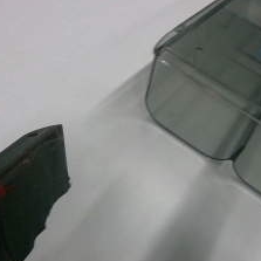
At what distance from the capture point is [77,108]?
0.502ft

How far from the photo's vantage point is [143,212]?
0.399 feet

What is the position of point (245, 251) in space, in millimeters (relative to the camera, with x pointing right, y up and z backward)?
(55, -58, -115)

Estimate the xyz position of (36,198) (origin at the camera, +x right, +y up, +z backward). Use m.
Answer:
(-0.026, -0.019, -0.075)

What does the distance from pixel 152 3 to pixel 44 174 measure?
0.697 feet

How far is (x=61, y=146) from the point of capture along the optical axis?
9.0 cm

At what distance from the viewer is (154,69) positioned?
0.418ft

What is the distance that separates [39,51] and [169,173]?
118 millimetres

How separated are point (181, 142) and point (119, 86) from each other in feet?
0.183

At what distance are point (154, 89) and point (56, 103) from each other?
58 millimetres

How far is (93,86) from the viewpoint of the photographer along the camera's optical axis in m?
0.165

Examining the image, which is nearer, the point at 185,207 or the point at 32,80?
the point at 185,207

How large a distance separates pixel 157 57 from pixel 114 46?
0.078m

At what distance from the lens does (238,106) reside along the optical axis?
0.356 ft

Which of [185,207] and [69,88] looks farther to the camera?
[69,88]

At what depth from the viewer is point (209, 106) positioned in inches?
4.70

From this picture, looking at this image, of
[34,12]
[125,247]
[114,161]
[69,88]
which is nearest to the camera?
[125,247]

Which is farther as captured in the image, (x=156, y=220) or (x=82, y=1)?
(x=82, y=1)

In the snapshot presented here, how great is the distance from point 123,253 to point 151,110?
7.8cm

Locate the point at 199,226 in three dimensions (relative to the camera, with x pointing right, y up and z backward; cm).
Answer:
(3.4, -4.7, -12.0)

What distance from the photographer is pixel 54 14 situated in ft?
0.666

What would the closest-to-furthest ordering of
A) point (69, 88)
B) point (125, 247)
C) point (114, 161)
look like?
1. point (125, 247)
2. point (114, 161)
3. point (69, 88)

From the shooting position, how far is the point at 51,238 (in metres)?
0.111
